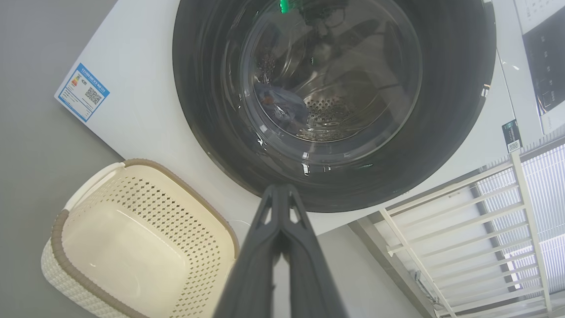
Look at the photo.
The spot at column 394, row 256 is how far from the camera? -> About 182 centimeters.
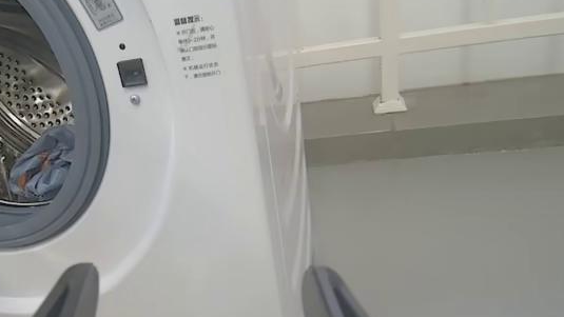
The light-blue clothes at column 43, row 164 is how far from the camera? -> About 61 centimeters.
